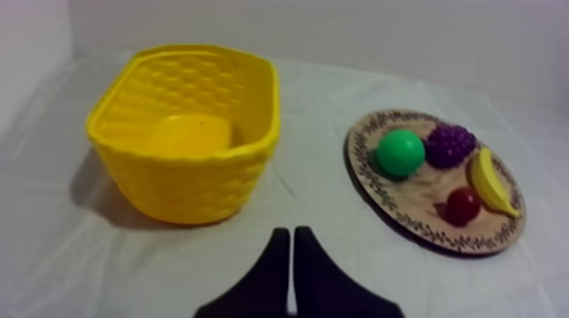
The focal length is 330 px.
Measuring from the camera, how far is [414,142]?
40.5cm

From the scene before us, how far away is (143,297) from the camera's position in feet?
0.854

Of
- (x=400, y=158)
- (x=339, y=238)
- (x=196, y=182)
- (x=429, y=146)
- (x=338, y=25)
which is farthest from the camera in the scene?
(x=338, y=25)

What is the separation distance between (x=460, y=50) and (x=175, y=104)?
2.091 ft

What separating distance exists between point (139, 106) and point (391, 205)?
0.341m

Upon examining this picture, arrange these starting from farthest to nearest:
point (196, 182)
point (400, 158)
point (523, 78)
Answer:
point (523, 78), point (400, 158), point (196, 182)

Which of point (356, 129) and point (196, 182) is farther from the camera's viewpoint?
point (356, 129)

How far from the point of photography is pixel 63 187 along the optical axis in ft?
1.104

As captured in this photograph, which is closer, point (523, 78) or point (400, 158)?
point (400, 158)

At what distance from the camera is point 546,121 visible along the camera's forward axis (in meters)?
0.671

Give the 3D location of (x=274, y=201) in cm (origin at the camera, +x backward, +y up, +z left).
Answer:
(-38.0, -4.6, 1.1)

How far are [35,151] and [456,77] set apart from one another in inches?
34.21

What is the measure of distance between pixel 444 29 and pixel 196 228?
65.9cm

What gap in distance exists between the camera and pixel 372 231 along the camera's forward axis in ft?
1.185

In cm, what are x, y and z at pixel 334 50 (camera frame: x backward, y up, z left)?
(-65.7, 23.5, -10.5)

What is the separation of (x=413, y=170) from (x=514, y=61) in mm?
578

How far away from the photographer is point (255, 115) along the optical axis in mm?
425

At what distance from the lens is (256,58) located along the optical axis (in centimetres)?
41.5

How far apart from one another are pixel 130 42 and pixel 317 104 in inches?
16.18

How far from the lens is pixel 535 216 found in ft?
1.307

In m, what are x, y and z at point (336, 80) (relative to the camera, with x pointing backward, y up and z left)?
(-0.632, 0.161, -0.104)

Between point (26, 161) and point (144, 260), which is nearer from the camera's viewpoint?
point (144, 260)

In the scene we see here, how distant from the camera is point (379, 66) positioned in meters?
0.685
